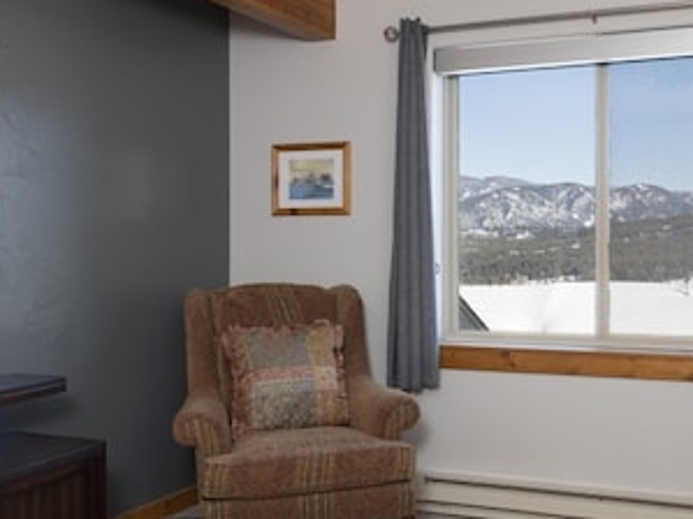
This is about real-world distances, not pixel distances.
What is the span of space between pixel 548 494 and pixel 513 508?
0.17 metres

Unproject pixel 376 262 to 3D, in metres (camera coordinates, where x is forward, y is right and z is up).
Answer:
(3.97, 0.16, -0.01)

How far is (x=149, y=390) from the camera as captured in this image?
12.6 feet

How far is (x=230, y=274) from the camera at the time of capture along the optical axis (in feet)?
14.3

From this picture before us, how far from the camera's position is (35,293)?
332 centimetres

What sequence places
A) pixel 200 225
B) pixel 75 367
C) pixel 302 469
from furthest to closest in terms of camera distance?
pixel 200 225, pixel 75 367, pixel 302 469

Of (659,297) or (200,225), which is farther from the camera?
(200,225)

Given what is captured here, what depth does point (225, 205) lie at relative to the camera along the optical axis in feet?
14.2

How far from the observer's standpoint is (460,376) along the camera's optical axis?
12.3ft

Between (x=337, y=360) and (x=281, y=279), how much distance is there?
82cm

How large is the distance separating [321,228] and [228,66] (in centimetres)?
100

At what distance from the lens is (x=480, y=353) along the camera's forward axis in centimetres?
369

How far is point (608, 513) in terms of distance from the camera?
11.0ft

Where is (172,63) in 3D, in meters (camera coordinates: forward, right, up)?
(3.96, -0.80, 0.93)

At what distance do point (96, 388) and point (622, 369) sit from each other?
2216mm

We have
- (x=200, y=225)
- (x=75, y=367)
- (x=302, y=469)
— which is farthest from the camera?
(x=200, y=225)

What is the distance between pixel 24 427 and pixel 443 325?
181cm

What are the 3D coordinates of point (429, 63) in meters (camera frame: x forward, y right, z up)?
(3.79, 0.40, 0.92)

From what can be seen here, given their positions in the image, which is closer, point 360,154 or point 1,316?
point 1,316

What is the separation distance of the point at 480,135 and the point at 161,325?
174 cm

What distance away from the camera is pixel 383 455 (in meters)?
3.03

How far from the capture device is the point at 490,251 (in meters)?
3.85
